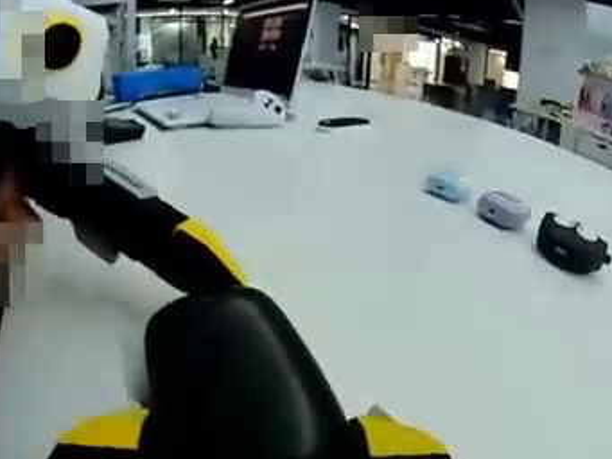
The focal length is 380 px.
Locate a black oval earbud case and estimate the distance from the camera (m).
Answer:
[237, 395], 0.102 m

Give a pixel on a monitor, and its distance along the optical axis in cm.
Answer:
(270, 45), 73.6 cm

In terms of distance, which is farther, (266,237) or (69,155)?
(266,237)

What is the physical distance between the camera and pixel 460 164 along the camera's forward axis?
1.686 feet

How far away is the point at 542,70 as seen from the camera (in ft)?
13.73

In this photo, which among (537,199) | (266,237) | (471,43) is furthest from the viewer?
(471,43)

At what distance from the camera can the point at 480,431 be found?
0.434ft

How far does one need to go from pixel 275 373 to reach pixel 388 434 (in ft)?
0.13

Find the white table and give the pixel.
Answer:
(560,395)

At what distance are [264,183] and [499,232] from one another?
230 millimetres

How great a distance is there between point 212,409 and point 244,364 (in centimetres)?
1.8

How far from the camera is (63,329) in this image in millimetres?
162

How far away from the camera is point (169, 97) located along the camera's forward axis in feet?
3.02

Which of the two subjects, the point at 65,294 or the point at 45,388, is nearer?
the point at 45,388

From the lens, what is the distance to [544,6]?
383.0cm

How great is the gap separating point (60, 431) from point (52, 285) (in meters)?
0.11

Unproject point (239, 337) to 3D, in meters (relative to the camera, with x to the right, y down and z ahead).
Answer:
(-0.021, 0.036, 0.119)

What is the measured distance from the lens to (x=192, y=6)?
5.31 meters

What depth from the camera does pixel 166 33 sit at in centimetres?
526.6

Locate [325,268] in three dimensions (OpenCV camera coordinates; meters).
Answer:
(0.013, 0.025, 0.241)
